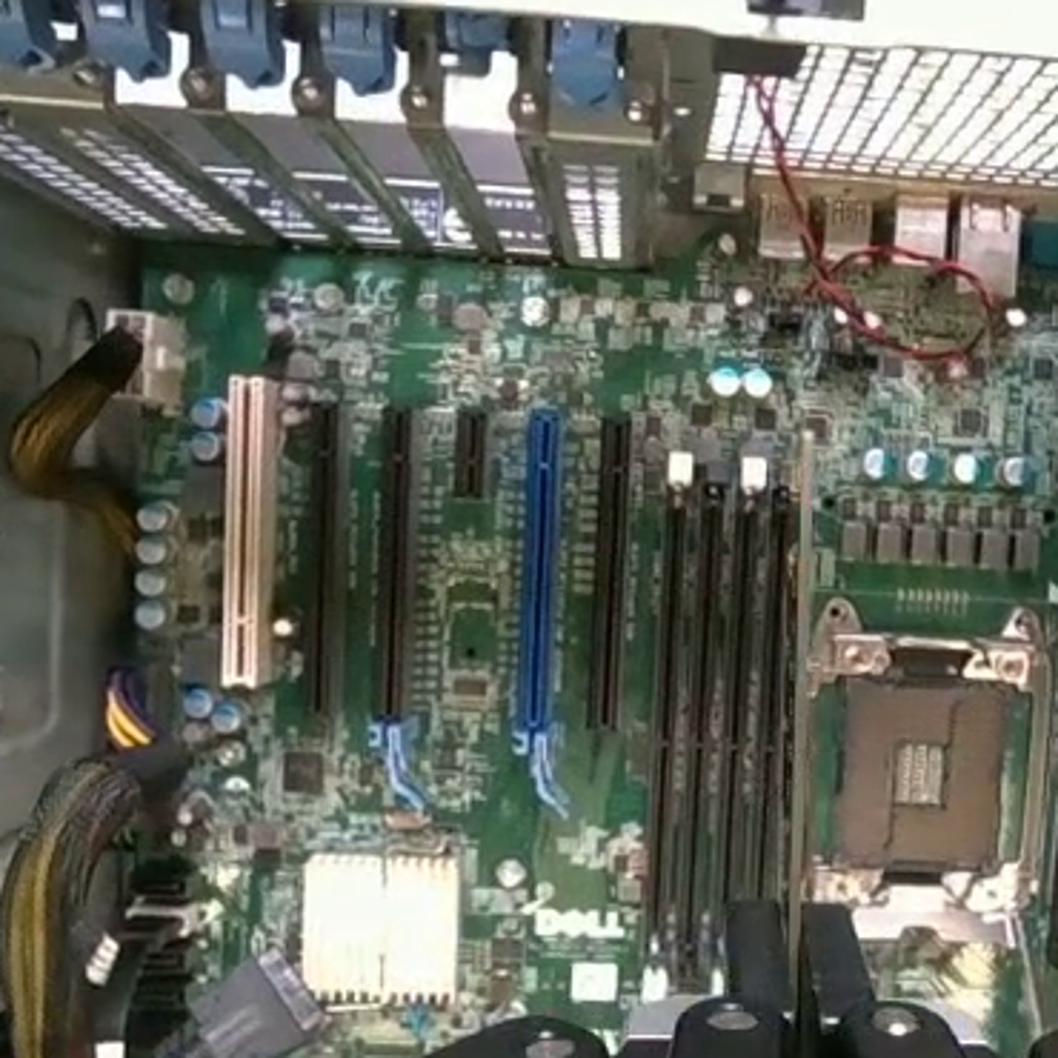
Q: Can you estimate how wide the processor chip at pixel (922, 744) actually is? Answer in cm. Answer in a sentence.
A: The width of the processor chip at pixel (922, 744) is 4.8 cm.
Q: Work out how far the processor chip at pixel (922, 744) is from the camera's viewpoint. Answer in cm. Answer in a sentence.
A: From where the picture was taken, the processor chip at pixel (922, 744) is about 34.1 cm away.
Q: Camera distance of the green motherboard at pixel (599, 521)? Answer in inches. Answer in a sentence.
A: Seen from the camera, the green motherboard at pixel (599, 521) lies at a depth of 12.8 in.
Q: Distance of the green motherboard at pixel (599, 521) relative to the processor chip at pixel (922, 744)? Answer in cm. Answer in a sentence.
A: The segment joining the processor chip at pixel (922, 744) and the green motherboard at pixel (599, 521) has a length of 11.8 cm.
